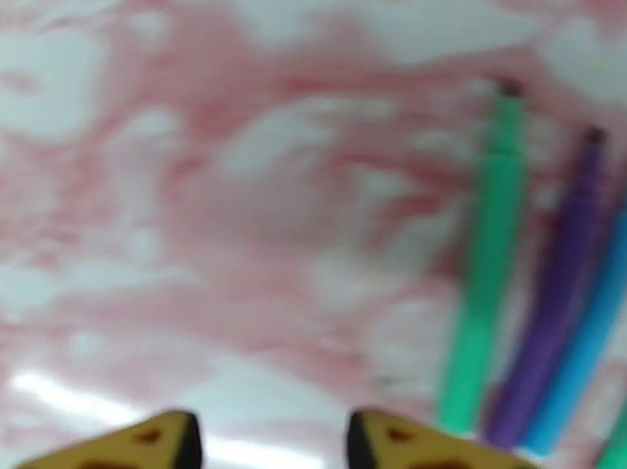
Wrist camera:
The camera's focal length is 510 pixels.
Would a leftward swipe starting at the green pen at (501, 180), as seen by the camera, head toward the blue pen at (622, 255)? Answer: no
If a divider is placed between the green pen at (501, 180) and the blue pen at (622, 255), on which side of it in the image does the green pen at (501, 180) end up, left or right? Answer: left
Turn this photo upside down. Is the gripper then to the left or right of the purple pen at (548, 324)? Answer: right
